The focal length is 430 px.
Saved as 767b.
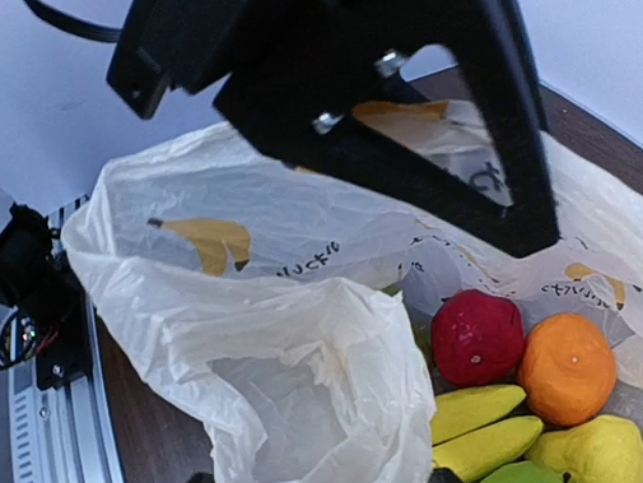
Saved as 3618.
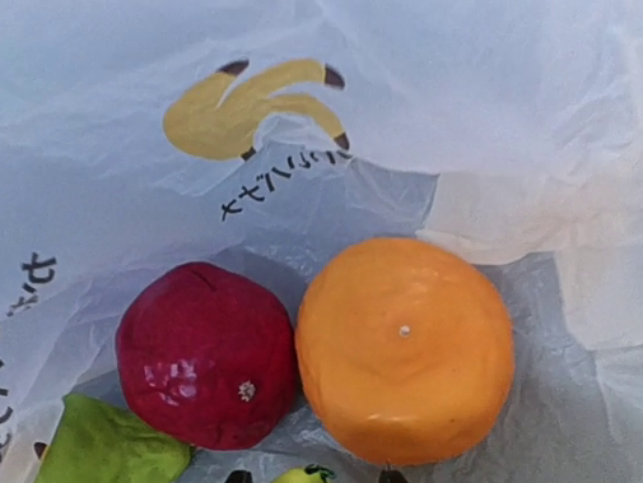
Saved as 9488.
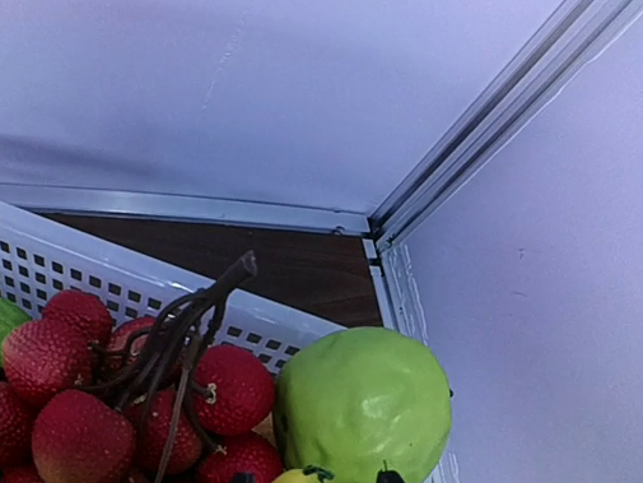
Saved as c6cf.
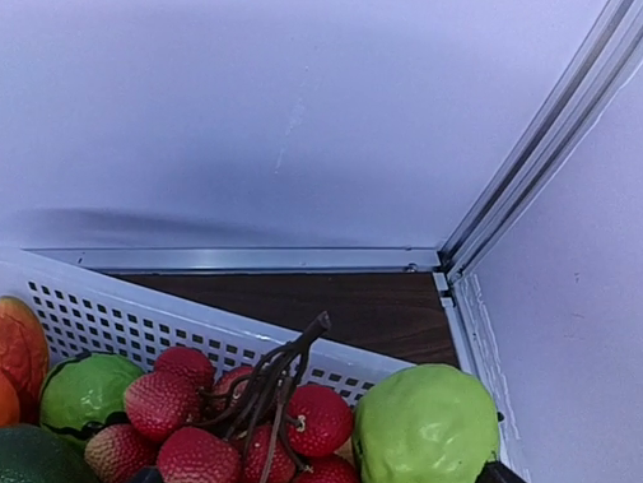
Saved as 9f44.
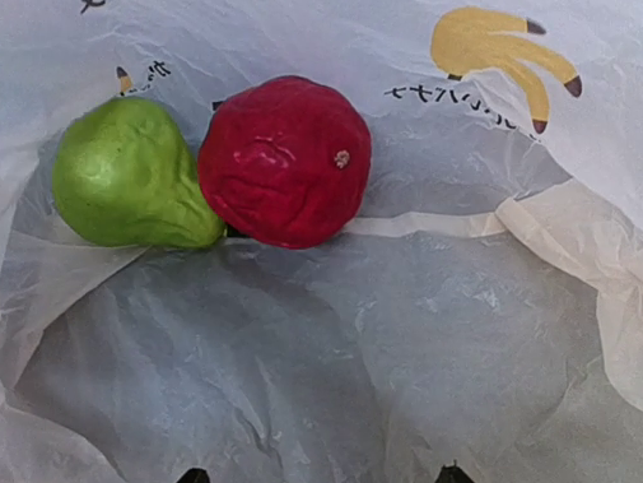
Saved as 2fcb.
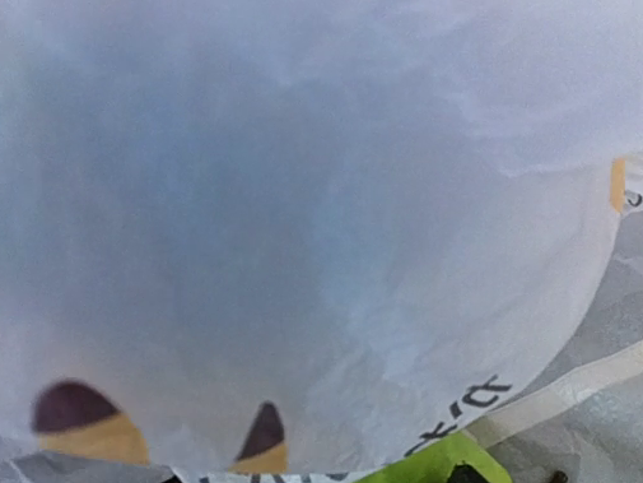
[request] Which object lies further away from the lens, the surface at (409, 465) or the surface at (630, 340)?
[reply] the surface at (630, 340)
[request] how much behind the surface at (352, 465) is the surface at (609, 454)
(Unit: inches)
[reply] ~0.9 inches
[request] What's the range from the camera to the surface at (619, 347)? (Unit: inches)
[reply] ~5.0 inches
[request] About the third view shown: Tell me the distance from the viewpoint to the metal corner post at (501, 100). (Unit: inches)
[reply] ~12.1 inches
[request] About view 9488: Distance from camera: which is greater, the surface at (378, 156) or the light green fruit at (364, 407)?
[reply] the surface at (378, 156)
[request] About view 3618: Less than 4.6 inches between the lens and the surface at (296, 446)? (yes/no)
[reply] no
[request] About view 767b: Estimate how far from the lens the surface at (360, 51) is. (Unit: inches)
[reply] ~3.0 inches
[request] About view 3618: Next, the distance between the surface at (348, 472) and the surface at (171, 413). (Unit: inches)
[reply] ~3.0 inches
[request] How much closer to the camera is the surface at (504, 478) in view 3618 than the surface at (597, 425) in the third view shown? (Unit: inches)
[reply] 3.6 inches
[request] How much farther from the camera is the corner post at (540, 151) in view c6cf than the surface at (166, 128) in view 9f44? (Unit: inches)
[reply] 6.0 inches
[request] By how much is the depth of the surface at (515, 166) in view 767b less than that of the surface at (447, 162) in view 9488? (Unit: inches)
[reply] 10.4 inches
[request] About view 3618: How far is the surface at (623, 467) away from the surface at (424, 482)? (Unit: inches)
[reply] ~3.3 inches
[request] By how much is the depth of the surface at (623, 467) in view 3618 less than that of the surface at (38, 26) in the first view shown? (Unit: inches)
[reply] 11.0 inches
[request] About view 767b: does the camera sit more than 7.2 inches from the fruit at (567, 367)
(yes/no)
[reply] yes
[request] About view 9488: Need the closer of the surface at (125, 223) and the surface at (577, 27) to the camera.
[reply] the surface at (577, 27)
